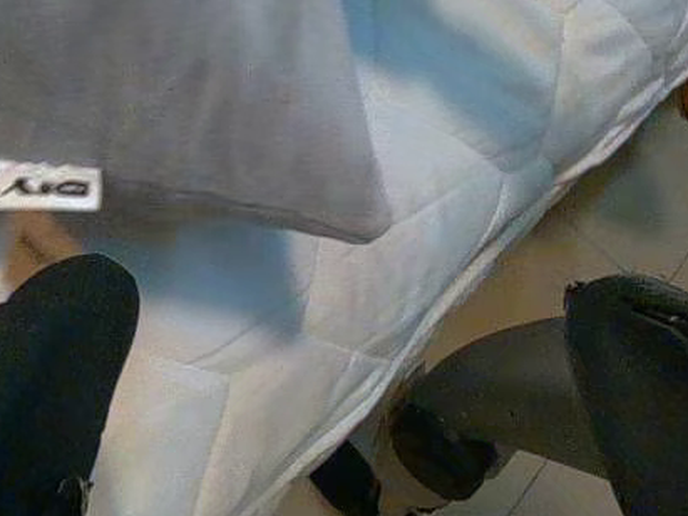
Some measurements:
Which is farther away in this picture, the spot at (71, 503) or the spot at (270, 421)? The spot at (270, 421).
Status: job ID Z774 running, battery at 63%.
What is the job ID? The job ID is Z774.
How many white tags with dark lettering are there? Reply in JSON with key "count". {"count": 1}
Compute the depth of the small white label at (44, 186) in camera coordinates. Report lengths in mm. 155 mm.
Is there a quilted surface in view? Yes, a pale quilted surface is in view.
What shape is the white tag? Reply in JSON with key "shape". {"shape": "rectangle"}
Which one is less deep in the scene, the spot at (203, 29) or the spot at (426, 283)? The spot at (203, 29).
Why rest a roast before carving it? Resting lets the juices settle so the meat stays moist when it is cut.
